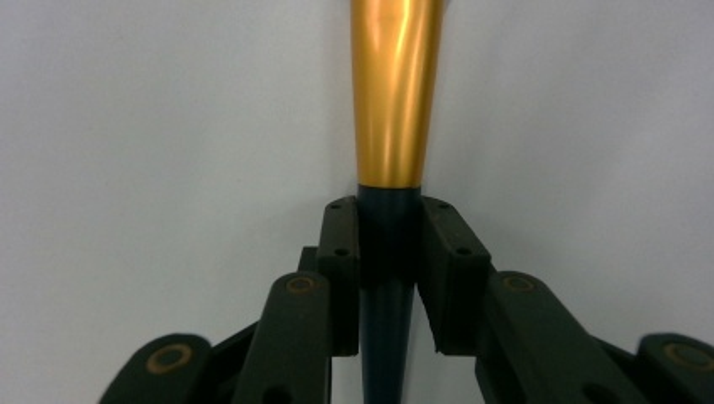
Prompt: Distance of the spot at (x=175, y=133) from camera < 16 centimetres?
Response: Yes.

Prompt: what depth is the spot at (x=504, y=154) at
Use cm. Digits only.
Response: 10.7

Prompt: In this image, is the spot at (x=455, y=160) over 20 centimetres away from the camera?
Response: No.

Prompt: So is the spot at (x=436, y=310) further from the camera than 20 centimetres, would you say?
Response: No.

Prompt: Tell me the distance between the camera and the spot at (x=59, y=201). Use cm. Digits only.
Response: 11.1

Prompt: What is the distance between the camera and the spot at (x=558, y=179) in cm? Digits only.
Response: 10.8

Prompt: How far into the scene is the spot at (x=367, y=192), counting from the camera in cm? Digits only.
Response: 9.0

